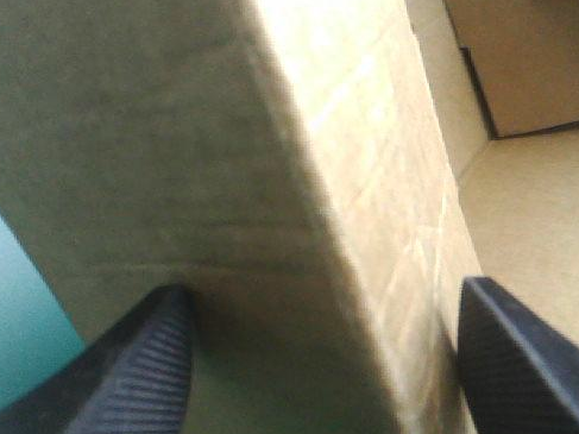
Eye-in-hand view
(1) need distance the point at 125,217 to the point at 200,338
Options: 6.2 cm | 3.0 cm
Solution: 3.0 cm
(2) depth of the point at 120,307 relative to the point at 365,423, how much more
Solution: 2.8 cm
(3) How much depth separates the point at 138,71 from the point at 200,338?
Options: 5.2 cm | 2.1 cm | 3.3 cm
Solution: 3.3 cm
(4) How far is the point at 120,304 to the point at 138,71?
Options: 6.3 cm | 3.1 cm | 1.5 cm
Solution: 6.3 cm
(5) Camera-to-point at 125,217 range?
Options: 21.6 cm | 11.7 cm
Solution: 11.7 cm
